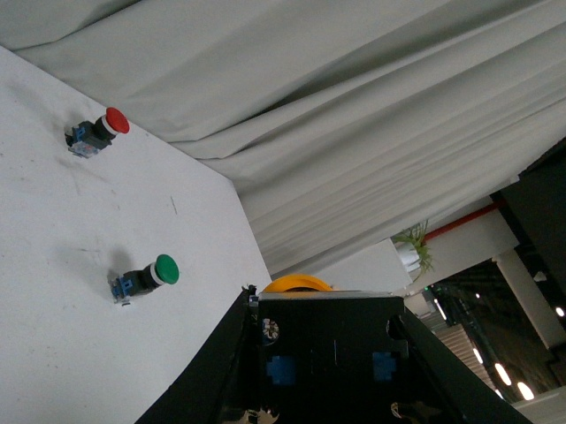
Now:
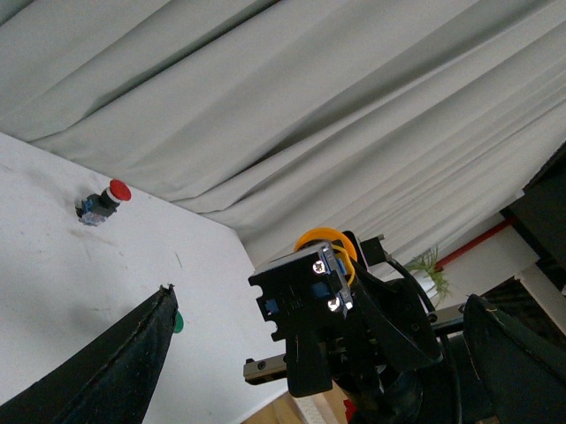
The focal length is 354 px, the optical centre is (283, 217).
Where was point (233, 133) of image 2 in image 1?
[245, 73]
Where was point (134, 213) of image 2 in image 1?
[130, 149]
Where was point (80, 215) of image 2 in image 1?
[70, 144]
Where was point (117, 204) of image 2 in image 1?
[112, 136]
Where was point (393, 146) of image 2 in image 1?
[407, 112]
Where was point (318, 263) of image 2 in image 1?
moved
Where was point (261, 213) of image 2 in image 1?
[261, 166]
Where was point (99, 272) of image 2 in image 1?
[89, 209]
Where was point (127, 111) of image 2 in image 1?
[132, 28]
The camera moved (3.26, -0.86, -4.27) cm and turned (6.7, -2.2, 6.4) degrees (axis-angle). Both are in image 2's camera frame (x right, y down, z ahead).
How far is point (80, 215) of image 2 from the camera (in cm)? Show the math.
Match in image 1: (70, 144)
Lens distortion: small
Without the rotation = (70, 144) rotated by (-6.7, 2.2, -6.4) degrees = (86, 210)
Shift in x = 86 - 80 = 6 px, too small to triangulate
Estimated depth ~ 52.6 cm
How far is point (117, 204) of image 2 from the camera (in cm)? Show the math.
Match in image 1: (112, 136)
Lens distortion: small
Without the rotation = (112, 136) rotated by (-6.7, 2.2, -6.4) degrees = (126, 198)
Shift in x = 126 - 117 = 9 px, too small to triangulate
Estimated depth ~ 53.0 cm
